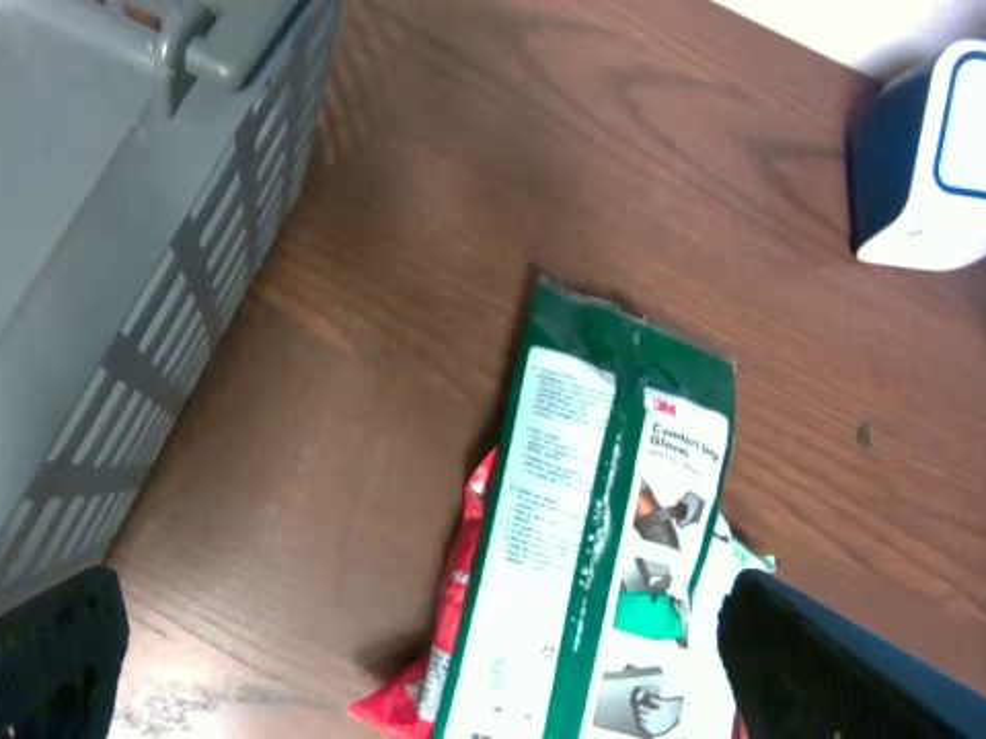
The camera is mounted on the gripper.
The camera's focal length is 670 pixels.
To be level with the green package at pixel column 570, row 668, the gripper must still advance 0.16 meters.
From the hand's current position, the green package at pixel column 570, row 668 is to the right.
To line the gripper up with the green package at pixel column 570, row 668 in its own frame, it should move 0.08 meters right and 0.21 meters down.
